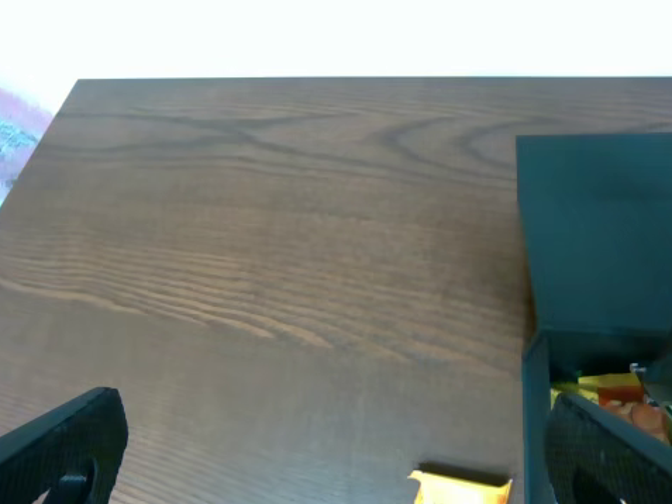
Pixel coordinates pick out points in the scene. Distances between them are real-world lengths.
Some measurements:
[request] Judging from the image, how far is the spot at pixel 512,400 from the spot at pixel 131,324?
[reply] about 38.9 cm
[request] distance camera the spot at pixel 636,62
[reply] about 49.4 cm
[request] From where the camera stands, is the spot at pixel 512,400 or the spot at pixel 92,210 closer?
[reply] the spot at pixel 512,400
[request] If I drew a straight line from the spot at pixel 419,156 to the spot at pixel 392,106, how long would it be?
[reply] about 8.5 cm
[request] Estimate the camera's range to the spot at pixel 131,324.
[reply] about 49.5 cm
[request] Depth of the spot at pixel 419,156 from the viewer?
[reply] about 51.4 cm
